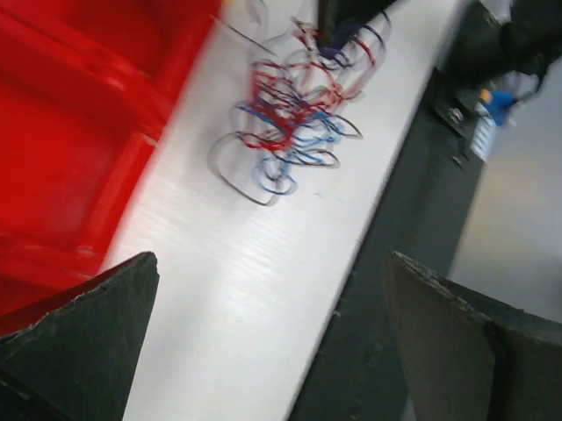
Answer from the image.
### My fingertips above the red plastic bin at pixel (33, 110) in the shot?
No.

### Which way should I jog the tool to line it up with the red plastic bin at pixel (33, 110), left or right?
Left.

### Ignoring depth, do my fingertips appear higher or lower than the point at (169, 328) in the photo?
Higher.

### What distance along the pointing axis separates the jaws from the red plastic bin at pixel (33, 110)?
15.7 cm.

